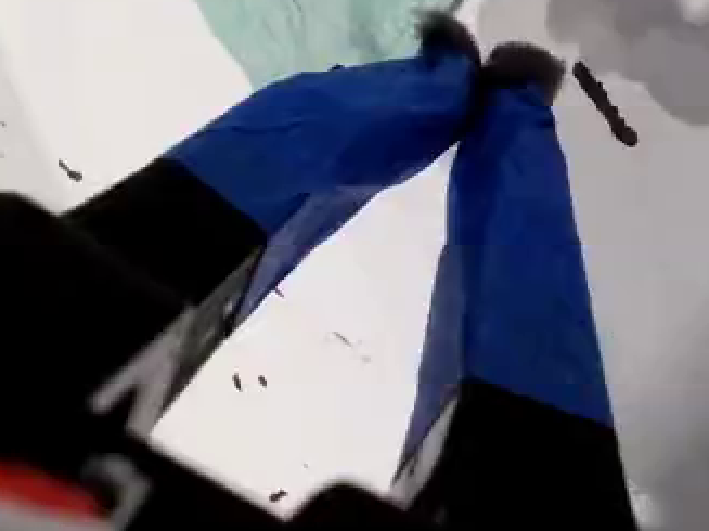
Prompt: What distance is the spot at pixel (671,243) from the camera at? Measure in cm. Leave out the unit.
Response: 19

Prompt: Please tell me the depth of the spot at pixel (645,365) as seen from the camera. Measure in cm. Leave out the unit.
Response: 20

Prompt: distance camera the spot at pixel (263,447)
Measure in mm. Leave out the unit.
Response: 280

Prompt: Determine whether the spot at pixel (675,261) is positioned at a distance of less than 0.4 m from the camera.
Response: Yes.

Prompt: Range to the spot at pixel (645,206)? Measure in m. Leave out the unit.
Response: 0.19

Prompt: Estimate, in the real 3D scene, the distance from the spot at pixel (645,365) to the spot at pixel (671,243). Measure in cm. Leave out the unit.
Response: 3

